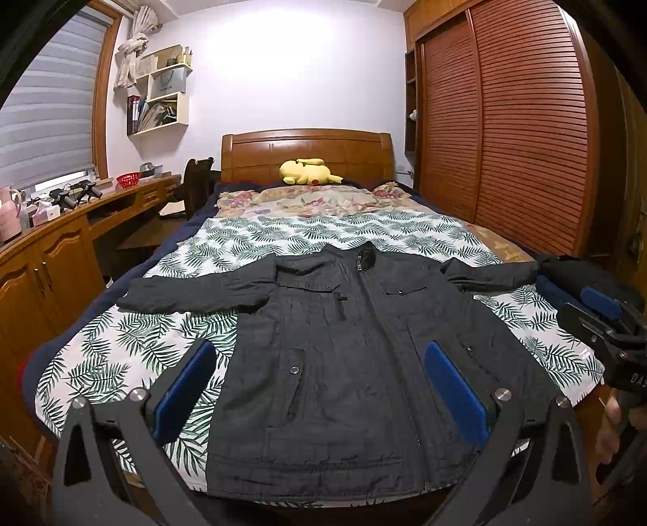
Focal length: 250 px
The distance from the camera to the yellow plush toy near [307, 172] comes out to 174.2 centimeters.
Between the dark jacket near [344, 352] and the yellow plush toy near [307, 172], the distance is 160.6 centimeters.
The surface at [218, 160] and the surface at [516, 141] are 211.9 centimeters apart.
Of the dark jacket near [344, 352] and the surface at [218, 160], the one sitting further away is the surface at [218, 160].
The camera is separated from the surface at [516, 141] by 74.0 centimeters.
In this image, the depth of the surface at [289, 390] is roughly 30.9 centimeters.
